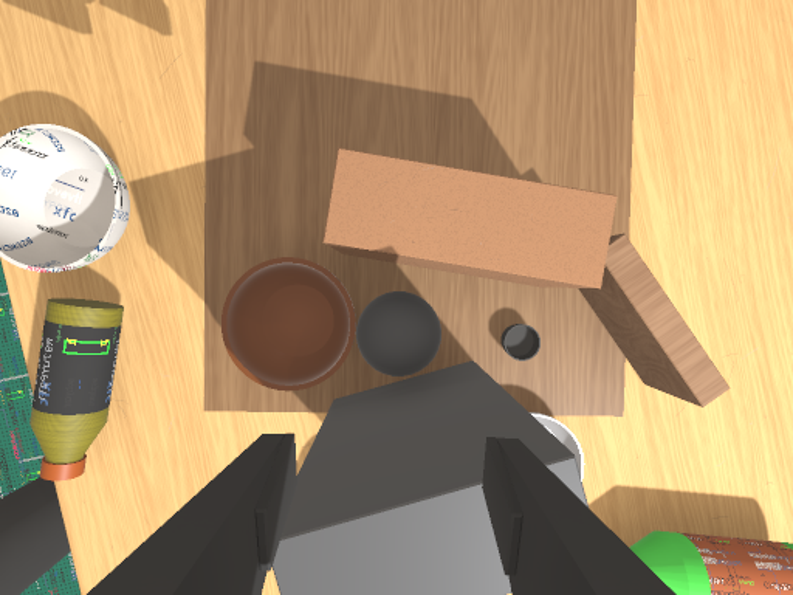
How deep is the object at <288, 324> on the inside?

1.5 inches

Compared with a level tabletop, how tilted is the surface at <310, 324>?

0 degrees

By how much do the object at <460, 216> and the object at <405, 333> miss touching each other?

0.9 inches

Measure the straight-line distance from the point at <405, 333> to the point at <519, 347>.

4.8 inches

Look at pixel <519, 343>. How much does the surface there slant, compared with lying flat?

0 degrees

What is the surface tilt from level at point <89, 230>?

0 degrees

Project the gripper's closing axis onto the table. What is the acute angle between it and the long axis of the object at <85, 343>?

82 degrees

